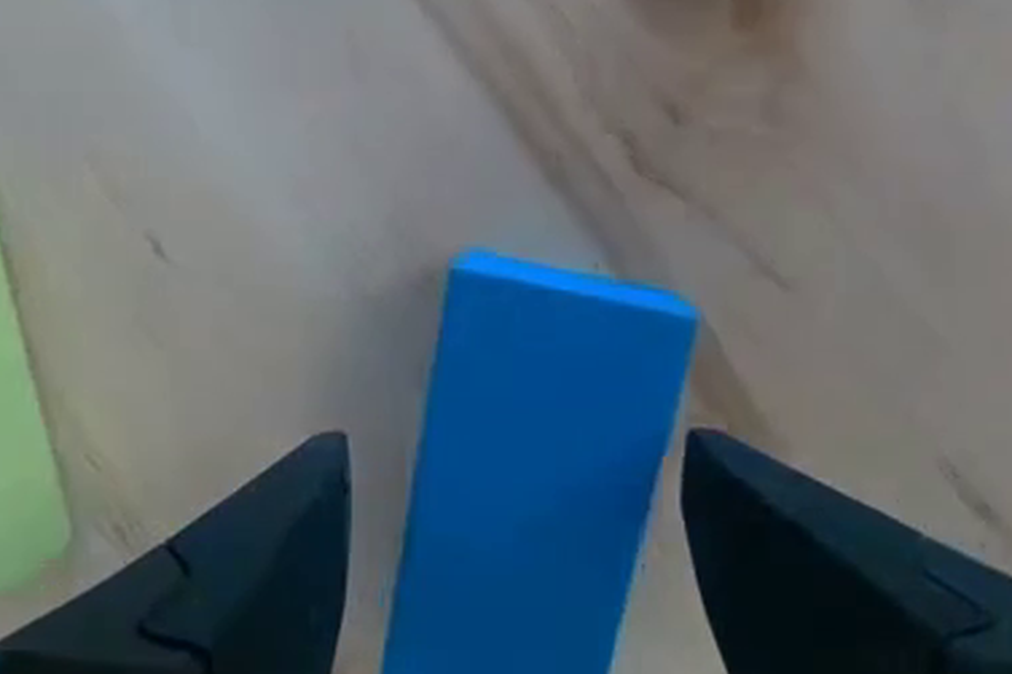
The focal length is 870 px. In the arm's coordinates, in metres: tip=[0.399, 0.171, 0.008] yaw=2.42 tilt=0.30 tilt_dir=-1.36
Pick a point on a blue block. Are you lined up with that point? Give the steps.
Blue block: at (562, 361)
Going straight down, the gripper lands at: (525, 467)
Offset right in the image ~ 0.004 m
Offset up in the image ~ 0.015 m
Image right, in the arm's axes = (cos(yaw), sin(yaw)) = (cos(2.42), sin(2.42)) = (-0.751, 0.661)
Image up, in the arm's axes = (-sin(yaw), cos(yaw)) = (-0.661, -0.751)
Move = offset right * image right + offset up * image up = 0.004 * (-0.751, 0.661) + 0.015 * (-0.661, -0.751) = (-0.013, -0.009) m
Target = tip + move = (0.399, 0.171) + (-0.013, -0.009) = (0.386, 0.162) m
Distance to move = sqrt((-0.013)**2 + (-0.009)**2) = 0.016 m
Lined up (within 0.02 m)? 0.016 < 0.02, so yes
